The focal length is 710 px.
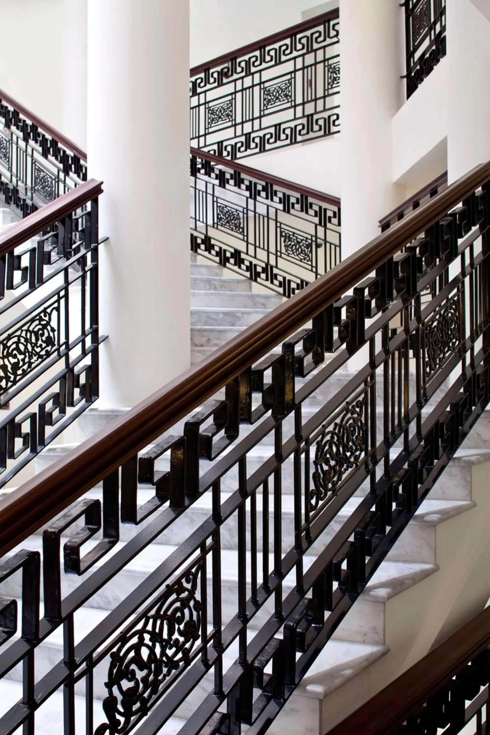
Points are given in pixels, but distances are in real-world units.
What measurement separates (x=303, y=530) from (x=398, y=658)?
0.60 meters

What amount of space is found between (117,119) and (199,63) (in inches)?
298

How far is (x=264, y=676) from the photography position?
183 centimetres

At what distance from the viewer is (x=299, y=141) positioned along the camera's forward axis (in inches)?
296

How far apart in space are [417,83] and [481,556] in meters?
3.92

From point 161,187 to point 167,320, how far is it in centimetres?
64

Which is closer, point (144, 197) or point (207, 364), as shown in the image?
point (207, 364)

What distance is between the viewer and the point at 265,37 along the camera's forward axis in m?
9.68

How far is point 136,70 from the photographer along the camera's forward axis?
3.39 metres

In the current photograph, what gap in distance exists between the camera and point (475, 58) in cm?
308

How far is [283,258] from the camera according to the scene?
6.61 m

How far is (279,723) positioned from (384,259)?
135 centimetres

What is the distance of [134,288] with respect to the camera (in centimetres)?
338

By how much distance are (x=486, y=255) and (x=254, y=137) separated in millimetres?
5595

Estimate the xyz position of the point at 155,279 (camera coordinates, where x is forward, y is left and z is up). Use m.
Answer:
(3.40, 0.43, 0.42)

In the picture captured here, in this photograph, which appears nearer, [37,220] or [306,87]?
[37,220]

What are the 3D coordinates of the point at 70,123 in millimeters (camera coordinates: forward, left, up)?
(8656, 2140, 2991)

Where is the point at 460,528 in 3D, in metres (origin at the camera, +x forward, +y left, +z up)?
(2.47, -0.75, -0.56)

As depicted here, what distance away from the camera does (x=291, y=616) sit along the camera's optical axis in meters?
1.92

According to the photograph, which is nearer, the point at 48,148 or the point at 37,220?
the point at 37,220

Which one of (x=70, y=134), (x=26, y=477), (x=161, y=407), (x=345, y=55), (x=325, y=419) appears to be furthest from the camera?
(x=70, y=134)

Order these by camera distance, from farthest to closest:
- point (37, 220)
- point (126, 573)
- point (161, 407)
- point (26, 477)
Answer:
1. point (26, 477)
2. point (37, 220)
3. point (126, 573)
4. point (161, 407)

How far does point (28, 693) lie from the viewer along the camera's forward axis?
1278mm
